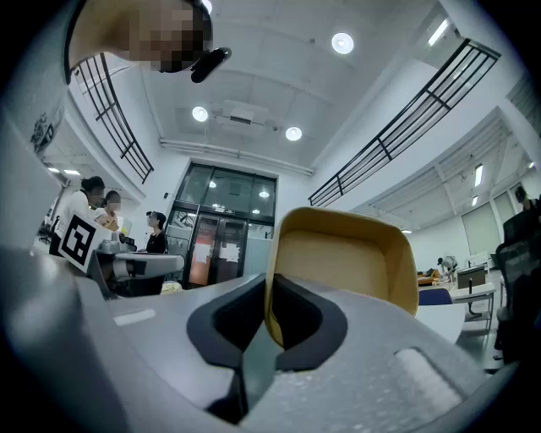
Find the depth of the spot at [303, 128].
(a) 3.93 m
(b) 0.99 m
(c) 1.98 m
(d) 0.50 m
(a) 3.93 m

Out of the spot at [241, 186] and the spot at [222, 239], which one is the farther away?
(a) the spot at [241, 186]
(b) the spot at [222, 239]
(a) the spot at [241, 186]

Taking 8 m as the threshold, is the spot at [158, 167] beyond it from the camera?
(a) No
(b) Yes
(a) No

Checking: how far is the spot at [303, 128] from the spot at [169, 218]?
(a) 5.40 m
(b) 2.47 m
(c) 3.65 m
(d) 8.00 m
(a) 5.40 m

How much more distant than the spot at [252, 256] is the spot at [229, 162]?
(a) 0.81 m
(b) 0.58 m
(b) 0.58 m

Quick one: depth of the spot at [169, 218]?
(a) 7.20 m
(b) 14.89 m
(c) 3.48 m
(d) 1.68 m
(c) 3.48 m

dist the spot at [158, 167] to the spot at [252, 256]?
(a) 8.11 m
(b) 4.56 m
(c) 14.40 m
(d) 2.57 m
(b) 4.56 m

